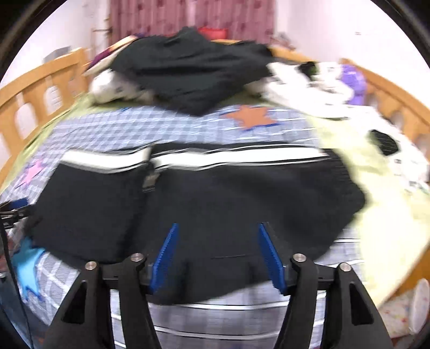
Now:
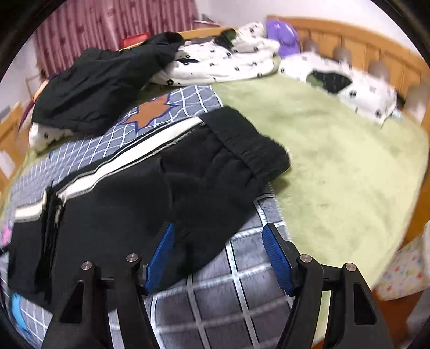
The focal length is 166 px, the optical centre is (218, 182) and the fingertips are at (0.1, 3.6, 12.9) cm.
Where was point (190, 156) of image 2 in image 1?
[319, 180]
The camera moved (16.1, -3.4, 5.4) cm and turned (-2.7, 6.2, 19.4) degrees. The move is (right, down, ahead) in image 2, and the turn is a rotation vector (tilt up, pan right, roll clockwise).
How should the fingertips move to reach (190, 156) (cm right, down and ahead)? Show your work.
Same point in image 1: (319, 180)
Lens distortion: too large to triangulate
Depth ~ 18.8 cm
Right of the camera = (x - centre x) * depth / focal length = (190 - 218) * 18.8 / 166 = -3.2 cm
Down from the camera = (y - centre y) * depth / focal length = (156 - 182) * 18.8 / 166 = -2.9 cm
Offset = (right, down, depth) - fingertips = (-3.2, -2.9, 18.8) - (0.1, 3.6, 12.9) = (-3.3, -6.5, 5.9) cm
Between the fingers? no
